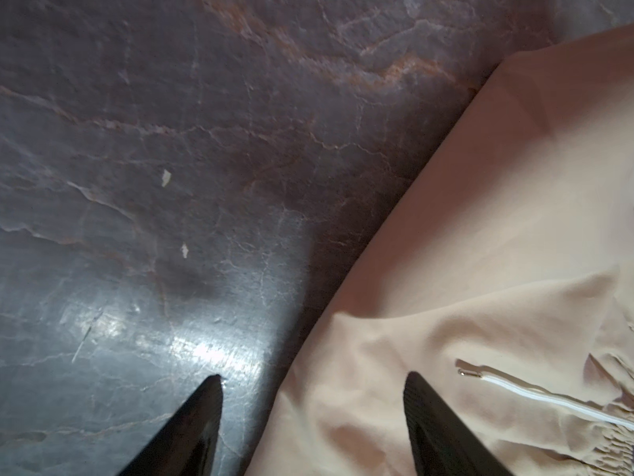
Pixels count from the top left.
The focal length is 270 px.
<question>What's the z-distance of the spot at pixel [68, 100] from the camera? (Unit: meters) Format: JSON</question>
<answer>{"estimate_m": 0.093}</answer>
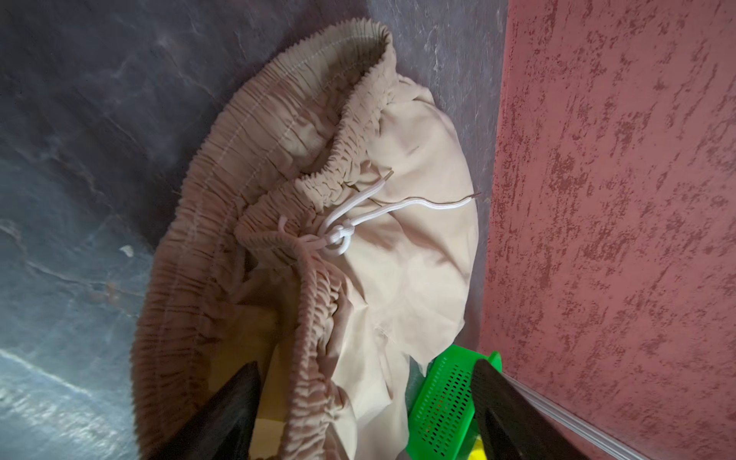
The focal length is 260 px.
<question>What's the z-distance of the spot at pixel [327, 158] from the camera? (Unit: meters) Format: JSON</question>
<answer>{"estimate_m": 0.160}</answer>
